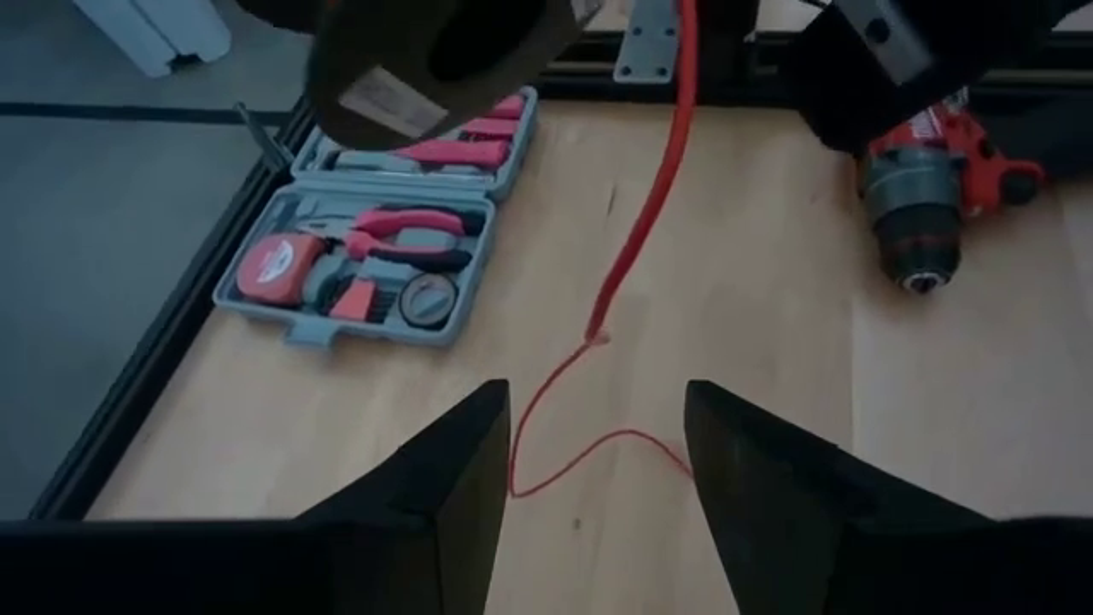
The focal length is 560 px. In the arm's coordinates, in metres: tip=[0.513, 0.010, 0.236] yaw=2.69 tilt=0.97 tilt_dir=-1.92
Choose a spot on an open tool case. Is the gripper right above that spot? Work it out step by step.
Open tool case: pixel (378, 257)
Where the gripper would land: (632, 592)
Gap right in the image ≈ -0.171 m
Gap up in the image ≈ 0.227 m
Image right, in the arm's axes = (cos(yaw), sin(yaw)) = (cos(2.69), sin(2.69)) = (-0.900, 0.436)
Image up, in the arm's axes = (-sin(yaw), cos(yaw)) = (-0.436, -0.900)
Move = gap right × image right + gap up × image up = -0.171 × (-0.900, 0.436) + 0.227 × (-0.436, -0.900) = (0.055, -0.279) m
New position = tip + move = (0.513, 0.010) + (0.055, -0.279) = (0.568, -0.269) m
Distance to move = √(0.055² + (-0.279)²) = 0.284 m
Lined up (within 0.02 m)? 0.284 ≥ 0.02, so no
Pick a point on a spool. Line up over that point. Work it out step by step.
Spool: pixel (427, 69)
Where the gripper would land: (632, 592)
Gap right in the image ≈ -0.025 m
Gap up in the image ≈ 0.041 m
Image right, in the arm's axes = (cos(yaw), sin(yaw)) = (cos(2.69), sin(2.69)) = (-0.900, 0.436)
Image up, in the arm's axes = (-sin(yaw), cos(yaw)) = (-0.436, -0.900)
Move = gap right × image right + gap up × image up = -0.025 × (-0.900, 0.436) + 0.041 × (-0.436, -0.900) = (0.005, -0.048) m
New position = tip + move = (0.513, 0.010) + (0.005, -0.048) = (0.518, -0.038) m
Distance to move = √(0.005² + (-0.048)²) = 0.048 m
Lined up before moving (within 0.02 m)? 0.048 ≥ 0.02, so no
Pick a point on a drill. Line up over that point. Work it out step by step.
Drill: pixel (924, 171)
Where the gripper would land: (632, 592)
Gap right in the image ≈ 0.199 m
Gap up in the image ≈ 0.219 m
Image right, in the arm's axes = (cos(yaw), sin(yaw)) = (cos(2.69), sin(2.69)) = (-0.900, 0.436)
Image up, in the arm's axes = (-sin(yaw), cos(yaw)) = (-0.436, -0.900)
Move = gap right × image right + gap up × image up = 0.199 × (-0.900, 0.436) + 0.219 × (-0.436, -0.900) = (-0.275, -0.110) m
New position = tip + move = (0.513, 0.010) + (-0.275, -0.110) = (0.238, -0.100) m
Distance to move = √((-0.275)² + (-0.110)²) = 0.296 m
Lined up before moving (within 0.02 m)? 0.296 ≥ 0.02, so no
